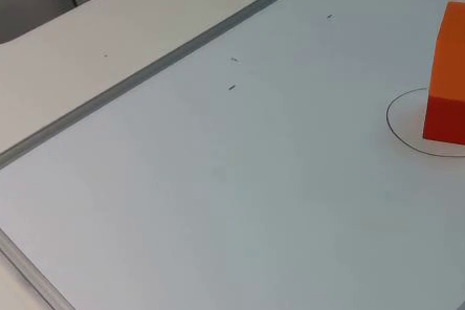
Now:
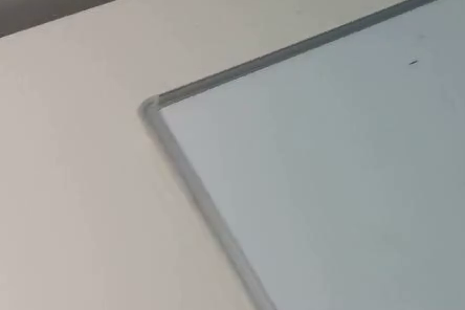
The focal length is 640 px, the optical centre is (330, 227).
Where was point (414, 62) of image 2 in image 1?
[235, 83]
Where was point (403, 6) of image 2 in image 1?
[213, 31]
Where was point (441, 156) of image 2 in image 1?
[278, 171]
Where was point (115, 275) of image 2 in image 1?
out of view
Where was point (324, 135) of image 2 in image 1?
[158, 173]
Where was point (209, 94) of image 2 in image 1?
[27, 154]
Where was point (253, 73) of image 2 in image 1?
[71, 124]
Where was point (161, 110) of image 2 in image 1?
out of view
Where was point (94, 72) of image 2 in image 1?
out of view
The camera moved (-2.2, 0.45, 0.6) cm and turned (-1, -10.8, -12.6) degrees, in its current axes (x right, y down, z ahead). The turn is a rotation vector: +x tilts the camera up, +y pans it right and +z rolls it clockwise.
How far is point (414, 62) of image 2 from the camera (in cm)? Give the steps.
Same point in image 1: (235, 83)
Lens distortion: small
Without the rotation = (235, 83) rotated by (1, 10.8, 12.6) degrees = (390, 68)
Parallax in x = 390 - 414 = -24 px
Pixels from centre = 390 - 330 = 60 px
Depth = (focal length * move right - pixels from centre * move ahead) / parallax = (640 * (-2.2) - 60 * 0.6) / (-24) = (-1408 - 36) / (-24) = -1444 / (-24) = 60.2 cm
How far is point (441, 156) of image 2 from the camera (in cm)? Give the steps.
Same point in image 1: (278, 171)
Lens distortion: small
Without the rotation = (278, 171) rotated by (1, 10.8, 12.6) degrees = (413, 163)
Parallax in x = 413 - 441 = -28 px
Pixels from centre = 413 - 330 = 83 px
Depth = (focal length * move right - pixels from centre * move ahead) / parallax = (640 * (-2.2) - 83 * 0.6) / (-28) = (-1408 - 49.8) / (-28) = -1457.8 / (-28) = 52.1 cm
